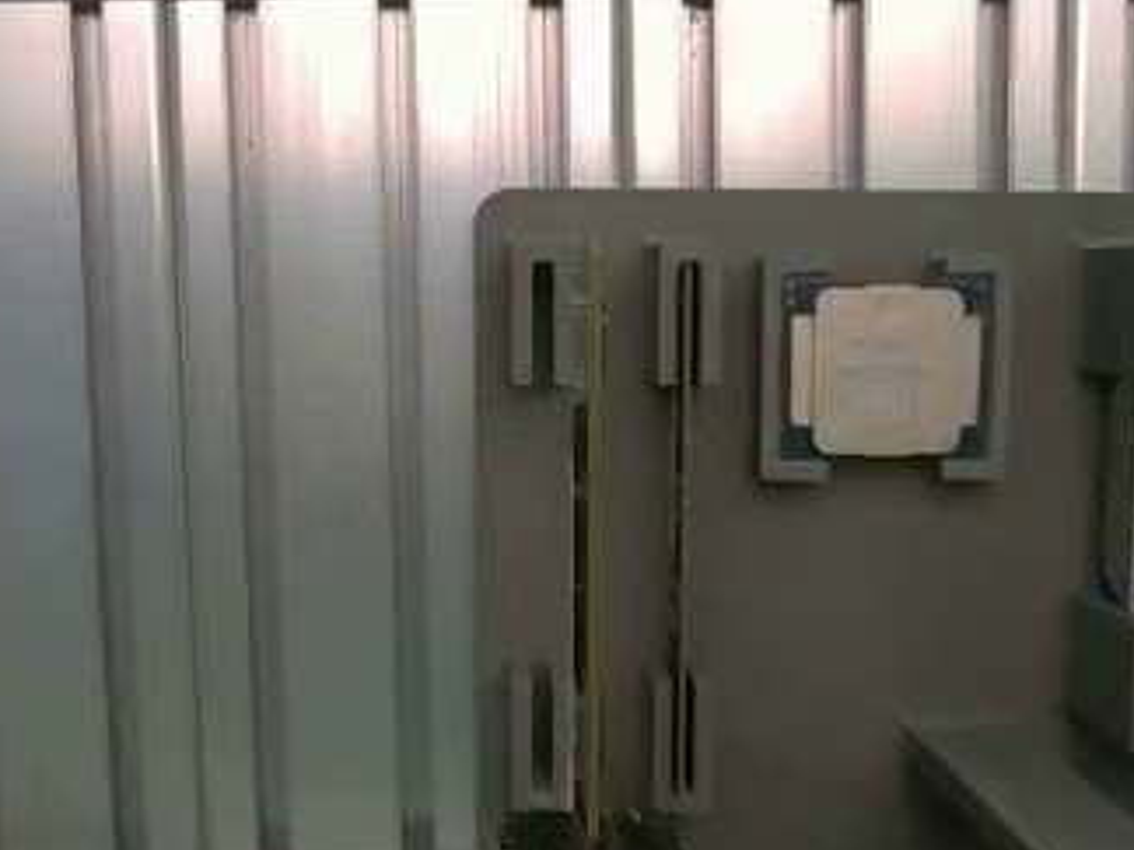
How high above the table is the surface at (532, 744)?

2.3 centimetres

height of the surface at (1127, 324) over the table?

3.4 centimetres

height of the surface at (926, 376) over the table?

2.1 centimetres

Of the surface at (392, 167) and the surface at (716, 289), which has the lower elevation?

the surface at (392, 167)

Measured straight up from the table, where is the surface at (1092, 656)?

2.2 centimetres

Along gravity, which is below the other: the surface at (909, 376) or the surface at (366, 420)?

the surface at (366, 420)

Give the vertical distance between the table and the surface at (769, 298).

1.8 centimetres

